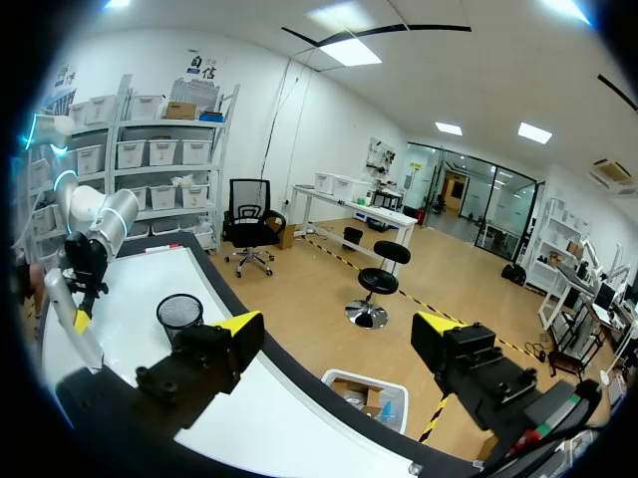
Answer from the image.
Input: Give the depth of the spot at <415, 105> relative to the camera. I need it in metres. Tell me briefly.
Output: Close to 3.27 m.
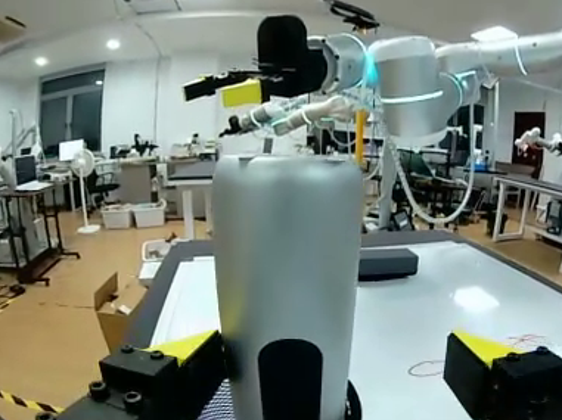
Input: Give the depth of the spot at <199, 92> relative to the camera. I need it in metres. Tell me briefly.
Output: Close to 0.37 m.
